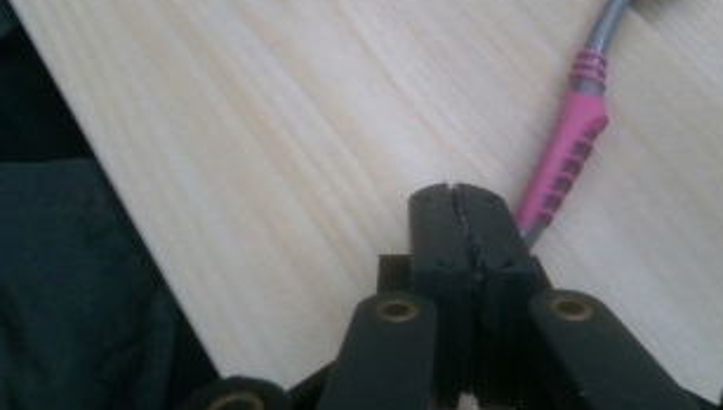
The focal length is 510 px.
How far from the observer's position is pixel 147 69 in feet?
0.467

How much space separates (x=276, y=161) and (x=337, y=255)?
29mm

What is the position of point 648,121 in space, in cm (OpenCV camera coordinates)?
(7.5, -2.2, 12.7)

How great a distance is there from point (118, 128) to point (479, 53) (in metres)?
0.098

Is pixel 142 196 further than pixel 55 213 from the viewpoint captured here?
No

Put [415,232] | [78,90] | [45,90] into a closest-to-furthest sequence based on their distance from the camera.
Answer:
1. [415,232]
2. [78,90]
3. [45,90]

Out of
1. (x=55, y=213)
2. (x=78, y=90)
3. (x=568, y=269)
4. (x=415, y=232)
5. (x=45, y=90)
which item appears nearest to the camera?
(x=415, y=232)

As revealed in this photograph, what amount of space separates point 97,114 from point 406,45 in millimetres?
84

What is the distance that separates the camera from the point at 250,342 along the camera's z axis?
0.123 metres

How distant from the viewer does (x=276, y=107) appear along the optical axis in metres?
0.137

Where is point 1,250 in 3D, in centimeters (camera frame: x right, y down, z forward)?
(-14.5, 1.8, 21.9)

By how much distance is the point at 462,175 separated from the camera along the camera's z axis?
0.128 meters

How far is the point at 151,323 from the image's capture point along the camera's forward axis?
0.215 metres

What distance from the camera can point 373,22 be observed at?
0.461 ft

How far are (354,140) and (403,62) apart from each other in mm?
26

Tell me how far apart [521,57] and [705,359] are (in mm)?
87

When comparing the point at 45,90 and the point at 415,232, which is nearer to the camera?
the point at 415,232

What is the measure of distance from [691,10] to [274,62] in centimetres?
11.7

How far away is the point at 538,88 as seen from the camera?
0.132 metres

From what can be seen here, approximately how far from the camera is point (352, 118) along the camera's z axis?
0.134 m

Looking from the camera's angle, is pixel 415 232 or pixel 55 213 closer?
pixel 415 232

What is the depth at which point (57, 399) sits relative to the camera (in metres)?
0.202

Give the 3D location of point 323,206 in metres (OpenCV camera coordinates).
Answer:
(-0.009, 0.000, 0.129)
